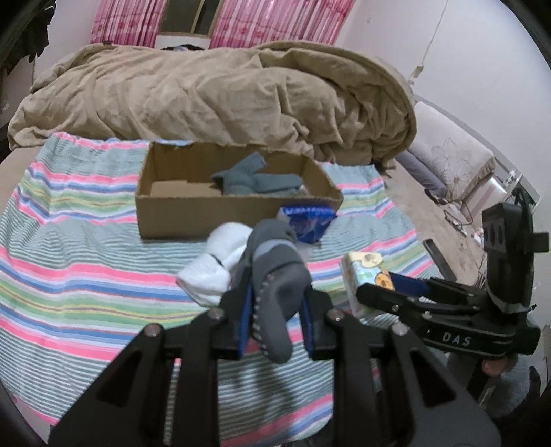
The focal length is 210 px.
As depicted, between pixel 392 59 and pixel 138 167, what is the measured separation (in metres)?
2.512

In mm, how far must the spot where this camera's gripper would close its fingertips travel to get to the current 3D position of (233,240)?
76

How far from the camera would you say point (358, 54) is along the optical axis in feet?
1.174

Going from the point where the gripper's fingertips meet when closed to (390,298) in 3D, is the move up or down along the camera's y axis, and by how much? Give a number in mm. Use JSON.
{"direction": "down", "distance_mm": 25}

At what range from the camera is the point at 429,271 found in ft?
1.130

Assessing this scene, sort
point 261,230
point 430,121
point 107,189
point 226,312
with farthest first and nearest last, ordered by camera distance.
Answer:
point 430,121 → point 107,189 → point 261,230 → point 226,312

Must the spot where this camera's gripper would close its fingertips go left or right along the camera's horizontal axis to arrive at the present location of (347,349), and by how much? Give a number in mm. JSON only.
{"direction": "right", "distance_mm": 24}

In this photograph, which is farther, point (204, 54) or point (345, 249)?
point (204, 54)

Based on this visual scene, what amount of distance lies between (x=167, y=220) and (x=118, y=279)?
8.2cm

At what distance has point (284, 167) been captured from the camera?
0.348 m

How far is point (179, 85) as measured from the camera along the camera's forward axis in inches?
14.13

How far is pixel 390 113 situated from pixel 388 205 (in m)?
0.249

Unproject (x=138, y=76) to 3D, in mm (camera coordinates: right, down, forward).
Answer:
(-334, -361, 345)

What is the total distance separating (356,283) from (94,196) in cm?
36.0

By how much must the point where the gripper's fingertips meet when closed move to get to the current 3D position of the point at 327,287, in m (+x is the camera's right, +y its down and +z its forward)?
(0.067, 0.046, 0.118)

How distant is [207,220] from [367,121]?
49.4cm

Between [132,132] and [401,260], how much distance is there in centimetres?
60.3

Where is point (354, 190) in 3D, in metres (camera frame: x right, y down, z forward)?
(0.189, -0.076, 0.466)

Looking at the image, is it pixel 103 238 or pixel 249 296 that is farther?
pixel 103 238

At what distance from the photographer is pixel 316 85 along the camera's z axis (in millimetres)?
422

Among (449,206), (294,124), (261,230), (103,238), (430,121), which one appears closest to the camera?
(261,230)

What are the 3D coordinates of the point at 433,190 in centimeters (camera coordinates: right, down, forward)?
(89.0, -18.0, 92.1)

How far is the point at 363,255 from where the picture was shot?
19.2 centimetres

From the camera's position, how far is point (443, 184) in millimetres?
916

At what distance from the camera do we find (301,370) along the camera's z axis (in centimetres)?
16.3

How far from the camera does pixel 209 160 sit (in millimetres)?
294

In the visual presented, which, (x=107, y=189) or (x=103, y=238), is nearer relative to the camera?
(x=103, y=238)
